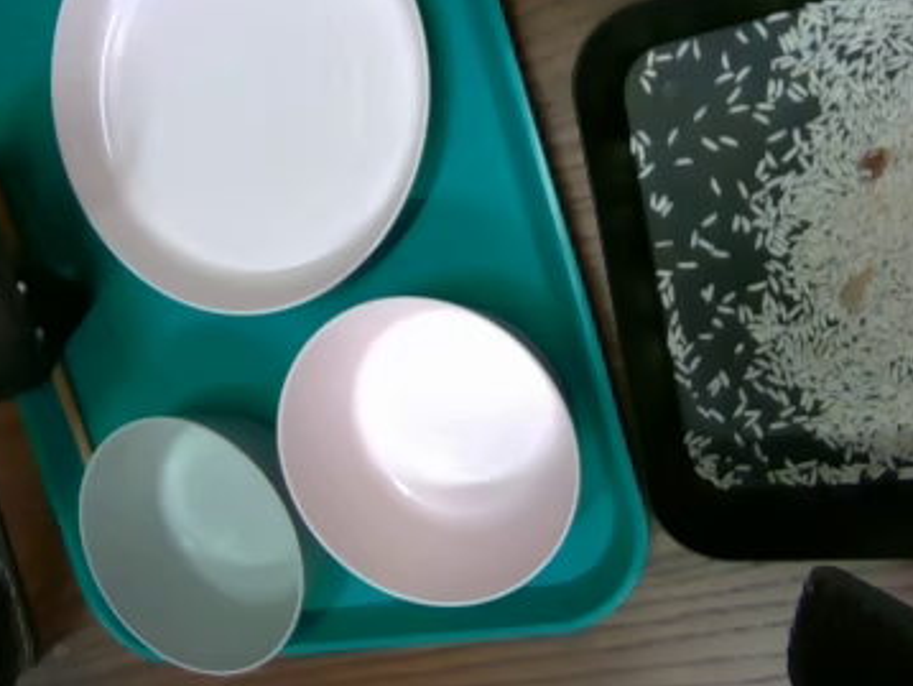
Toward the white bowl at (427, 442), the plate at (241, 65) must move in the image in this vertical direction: down.
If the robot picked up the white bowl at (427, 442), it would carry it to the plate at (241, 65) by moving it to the left in the frame.
